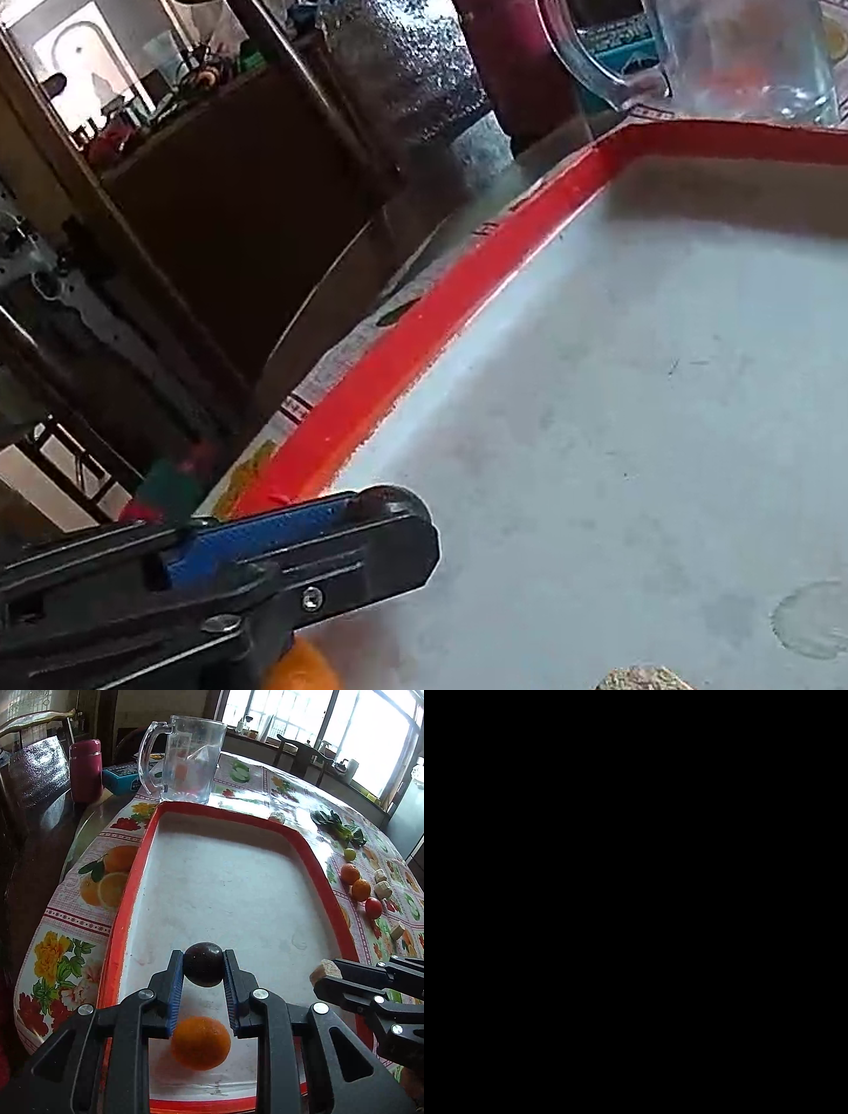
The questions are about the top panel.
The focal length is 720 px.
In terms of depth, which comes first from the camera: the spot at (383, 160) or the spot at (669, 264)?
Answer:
spot at (669, 264)
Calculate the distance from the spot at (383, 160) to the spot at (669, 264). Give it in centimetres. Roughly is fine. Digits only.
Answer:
50
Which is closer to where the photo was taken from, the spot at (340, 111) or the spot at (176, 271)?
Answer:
spot at (340, 111)
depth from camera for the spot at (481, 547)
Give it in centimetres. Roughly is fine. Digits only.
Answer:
18
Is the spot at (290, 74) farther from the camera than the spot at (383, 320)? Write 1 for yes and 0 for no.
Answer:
1
